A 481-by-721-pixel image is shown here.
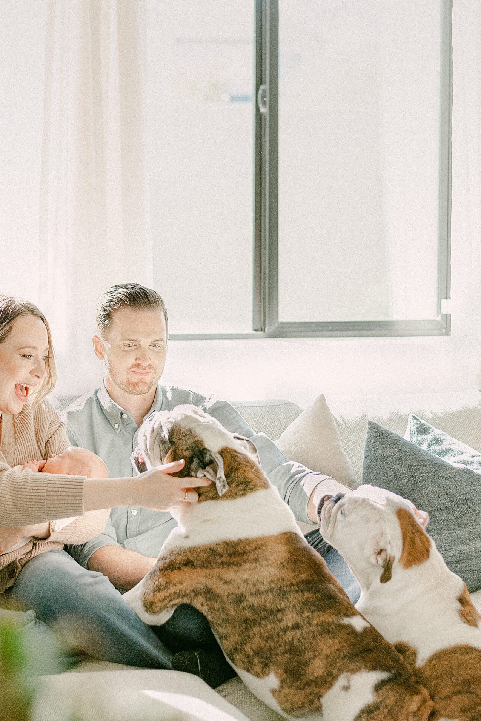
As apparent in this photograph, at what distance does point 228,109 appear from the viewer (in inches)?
140

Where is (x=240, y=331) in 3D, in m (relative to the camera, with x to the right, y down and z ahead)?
(0.00, -0.14, 3.61)

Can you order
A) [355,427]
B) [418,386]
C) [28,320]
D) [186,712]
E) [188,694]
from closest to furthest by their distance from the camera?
1. [186,712]
2. [188,694]
3. [28,320]
4. [355,427]
5. [418,386]

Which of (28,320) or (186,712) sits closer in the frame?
(186,712)

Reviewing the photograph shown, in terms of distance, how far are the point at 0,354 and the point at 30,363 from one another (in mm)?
82

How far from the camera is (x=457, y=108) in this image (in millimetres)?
3419

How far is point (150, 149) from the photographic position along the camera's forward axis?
345 cm

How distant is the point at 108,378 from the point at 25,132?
1.31 m

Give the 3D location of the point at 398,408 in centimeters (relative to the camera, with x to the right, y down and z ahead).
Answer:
(60, 18, 288)

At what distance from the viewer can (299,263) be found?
3672 mm

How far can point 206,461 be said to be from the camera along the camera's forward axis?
177 cm

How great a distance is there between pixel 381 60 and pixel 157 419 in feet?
8.31

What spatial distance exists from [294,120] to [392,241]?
755mm

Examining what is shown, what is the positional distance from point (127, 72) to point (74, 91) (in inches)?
9.4

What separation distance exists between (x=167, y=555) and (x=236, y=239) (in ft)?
6.94

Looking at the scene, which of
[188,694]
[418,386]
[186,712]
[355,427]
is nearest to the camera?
[186,712]

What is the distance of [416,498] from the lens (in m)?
2.34

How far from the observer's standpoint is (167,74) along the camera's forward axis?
347cm

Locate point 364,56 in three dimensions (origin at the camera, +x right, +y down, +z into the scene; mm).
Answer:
(604, -1482, 3649)

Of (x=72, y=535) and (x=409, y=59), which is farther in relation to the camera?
(x=409, y=59)

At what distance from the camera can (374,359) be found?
3579 millimetres

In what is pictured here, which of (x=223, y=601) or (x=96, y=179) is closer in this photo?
(x=223, y=601)

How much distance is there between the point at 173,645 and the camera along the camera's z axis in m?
1.77
